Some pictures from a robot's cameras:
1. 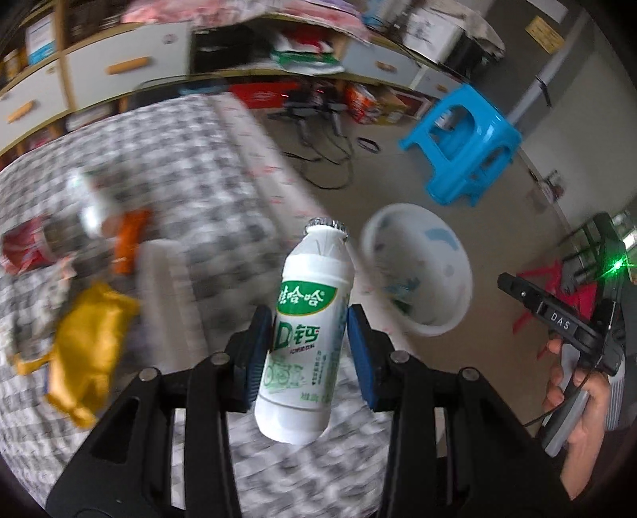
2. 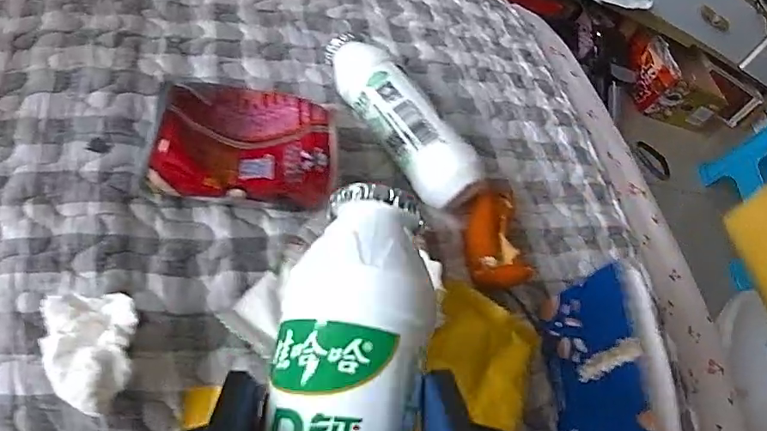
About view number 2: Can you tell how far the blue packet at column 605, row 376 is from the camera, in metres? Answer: approximately 0.223 m
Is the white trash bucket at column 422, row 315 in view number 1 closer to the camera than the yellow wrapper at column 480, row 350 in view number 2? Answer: nope
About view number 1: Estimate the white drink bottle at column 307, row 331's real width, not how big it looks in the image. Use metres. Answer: approximately 0.032 m
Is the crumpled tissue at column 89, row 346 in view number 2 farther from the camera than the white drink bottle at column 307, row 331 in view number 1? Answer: yep
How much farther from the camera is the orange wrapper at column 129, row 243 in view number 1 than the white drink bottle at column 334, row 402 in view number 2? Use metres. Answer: 0.075 m
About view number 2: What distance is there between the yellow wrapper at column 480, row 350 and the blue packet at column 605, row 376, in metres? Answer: approximately 0.071 m
